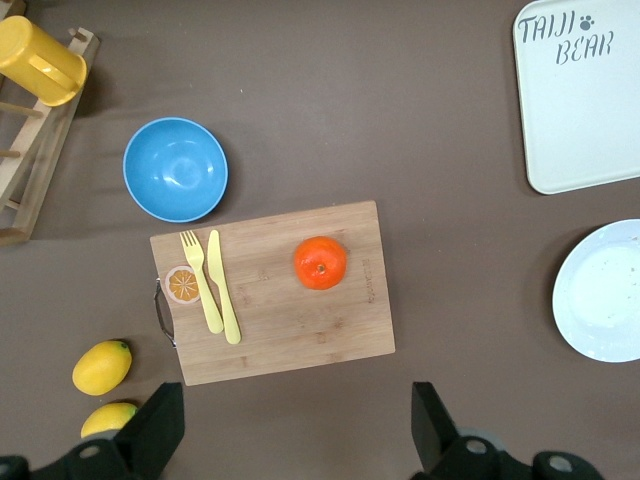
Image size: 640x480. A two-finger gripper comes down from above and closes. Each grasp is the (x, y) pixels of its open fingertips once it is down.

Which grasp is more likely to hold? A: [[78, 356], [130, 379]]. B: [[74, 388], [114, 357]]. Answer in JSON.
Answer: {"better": "A", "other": "finger_hits_object"}

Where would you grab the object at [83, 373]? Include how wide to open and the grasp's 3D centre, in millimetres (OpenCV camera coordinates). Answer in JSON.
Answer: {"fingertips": [[84, 344], [128, 384]], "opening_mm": 85, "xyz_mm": [-319, 178, 567]}

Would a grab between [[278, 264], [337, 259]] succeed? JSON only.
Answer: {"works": false, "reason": "finger_hits_object"}

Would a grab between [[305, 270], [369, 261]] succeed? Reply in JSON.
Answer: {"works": false, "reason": "finger_hits_object"}

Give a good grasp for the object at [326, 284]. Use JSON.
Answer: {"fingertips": [[287, 265], [352, 257]]}

